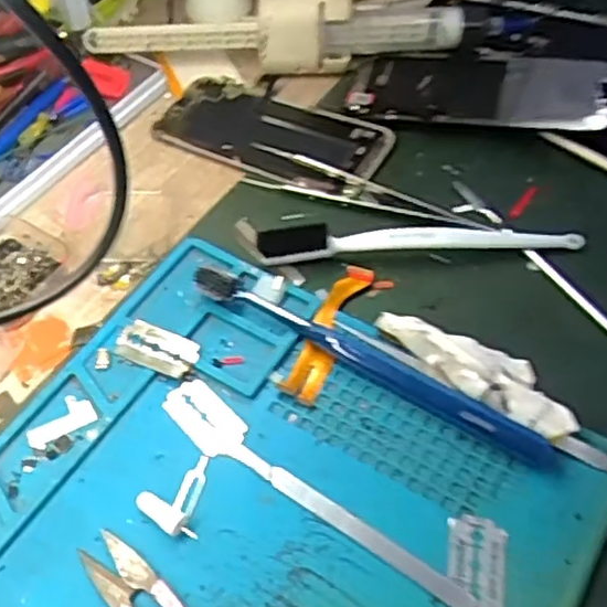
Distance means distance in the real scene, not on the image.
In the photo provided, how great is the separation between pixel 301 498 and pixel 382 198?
0.19m

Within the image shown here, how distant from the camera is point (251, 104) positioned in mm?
488

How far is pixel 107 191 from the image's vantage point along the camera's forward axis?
439 mm

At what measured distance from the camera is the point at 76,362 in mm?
356

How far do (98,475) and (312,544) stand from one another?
101 mm

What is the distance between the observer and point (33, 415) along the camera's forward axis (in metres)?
0.34

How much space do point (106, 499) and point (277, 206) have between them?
198 millimetres

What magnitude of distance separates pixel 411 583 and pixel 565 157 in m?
0.27

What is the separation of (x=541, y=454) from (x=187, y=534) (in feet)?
0.53

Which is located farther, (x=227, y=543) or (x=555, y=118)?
(x=555, y=118)

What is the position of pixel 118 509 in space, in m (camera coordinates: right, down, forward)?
(-0.082, 0.092, 0.313)

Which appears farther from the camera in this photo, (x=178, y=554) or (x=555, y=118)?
(x=555, y=118)

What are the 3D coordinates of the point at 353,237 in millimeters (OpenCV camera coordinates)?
(25, -34, 394)

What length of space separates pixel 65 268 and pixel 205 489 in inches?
6.11

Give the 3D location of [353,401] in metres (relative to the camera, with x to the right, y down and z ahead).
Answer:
(0.023, 0.047, 0.352)

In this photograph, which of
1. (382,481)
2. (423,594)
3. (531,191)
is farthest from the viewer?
(531,191)

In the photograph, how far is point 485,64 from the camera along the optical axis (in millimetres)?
495

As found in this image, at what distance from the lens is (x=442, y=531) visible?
313 millimetres

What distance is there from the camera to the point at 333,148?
461 mm

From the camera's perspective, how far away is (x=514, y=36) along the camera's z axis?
507 millimetres

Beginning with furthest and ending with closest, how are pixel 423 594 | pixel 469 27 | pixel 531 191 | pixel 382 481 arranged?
pixel 469 27
pixel 531 191
pixel 382 481
pixel 423 594

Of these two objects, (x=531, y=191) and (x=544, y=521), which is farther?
(x=531, y=191)

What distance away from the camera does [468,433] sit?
1.114ft
